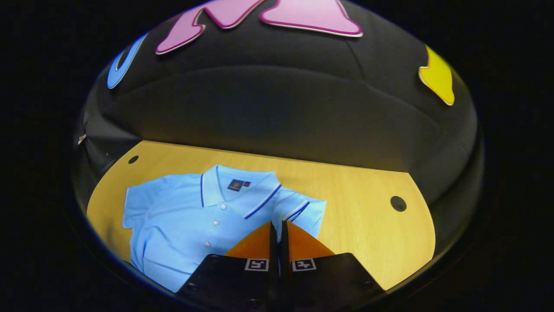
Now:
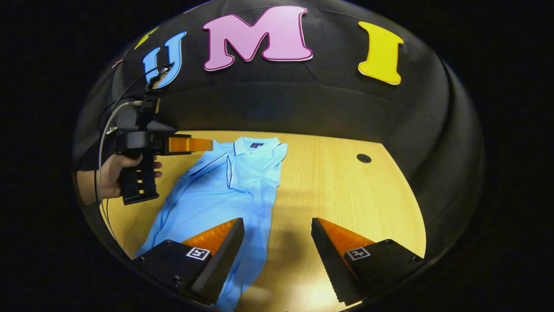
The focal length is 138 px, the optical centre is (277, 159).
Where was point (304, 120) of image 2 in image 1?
[322, 142]
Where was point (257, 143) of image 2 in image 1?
[240, 181]
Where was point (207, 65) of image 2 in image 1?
[160, 46]
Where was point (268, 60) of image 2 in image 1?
[273, 25]
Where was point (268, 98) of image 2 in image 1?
[263, 98]
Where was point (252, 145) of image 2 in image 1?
[231, 185]
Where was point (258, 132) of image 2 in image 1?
[243, 154]
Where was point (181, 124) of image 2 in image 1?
[141, 134]
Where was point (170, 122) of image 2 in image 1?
[129, 132]
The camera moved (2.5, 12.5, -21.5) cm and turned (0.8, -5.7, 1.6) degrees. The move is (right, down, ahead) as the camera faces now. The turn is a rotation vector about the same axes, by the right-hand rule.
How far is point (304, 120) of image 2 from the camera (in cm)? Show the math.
Same point in image 1: (322, 142)
Lens distortion: too large to triangulate
Depth: about 49.3 cm
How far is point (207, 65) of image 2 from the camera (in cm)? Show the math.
Same point in image 1: (160, 46)
Lens distortion: too large to triangulate
Depth: about 32.0 cm
